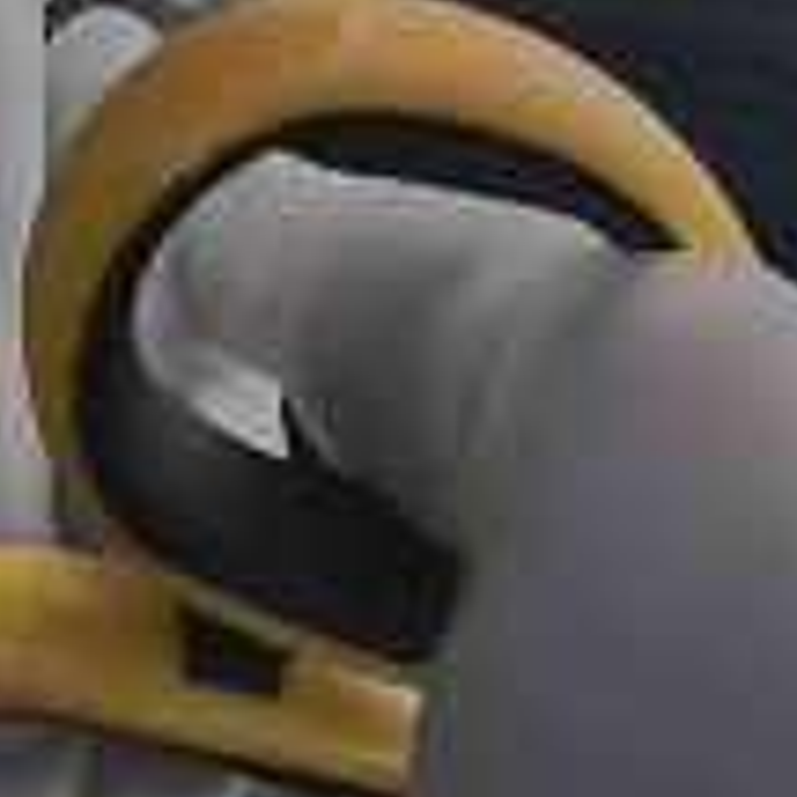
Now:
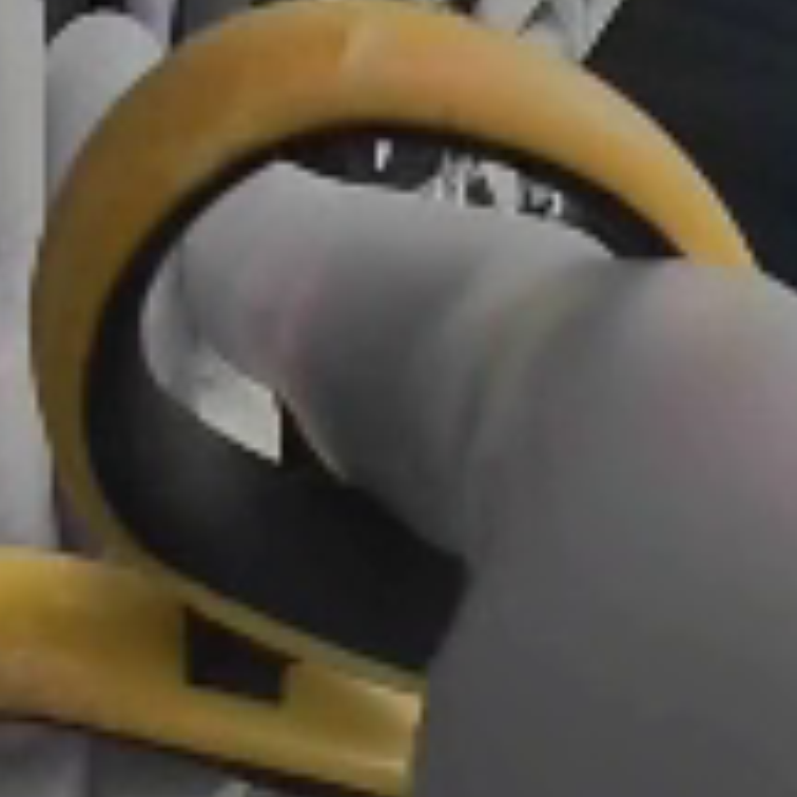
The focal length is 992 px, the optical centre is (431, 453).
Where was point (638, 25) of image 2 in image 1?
hidden
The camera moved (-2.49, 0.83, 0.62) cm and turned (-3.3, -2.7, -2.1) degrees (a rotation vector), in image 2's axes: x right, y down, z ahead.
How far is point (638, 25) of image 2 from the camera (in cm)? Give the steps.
Same point in image 1: hidden, so can't triangulate
Estimated depth ≈ 142.3 cm
